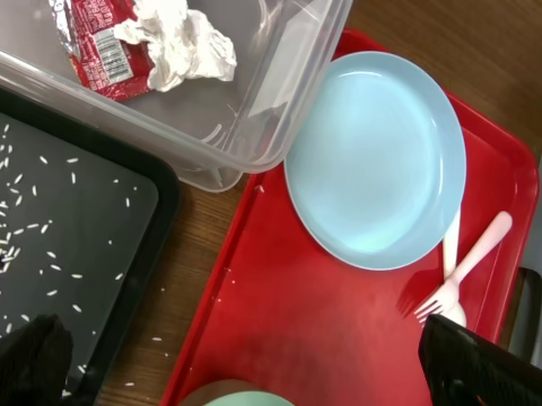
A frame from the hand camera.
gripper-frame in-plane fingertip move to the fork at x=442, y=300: 7.0 in to the right, 5.9 in down
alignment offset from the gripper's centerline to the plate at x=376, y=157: 4.6 in to the right, 1.3 in down
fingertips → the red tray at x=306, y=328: 9.0 in
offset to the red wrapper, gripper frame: 3.5 in to the left, 1.9 in up, 7.4 in forward
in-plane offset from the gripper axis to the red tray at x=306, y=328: 2.0 in to the right, 6.2 in down
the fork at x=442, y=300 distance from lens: 12.9 in
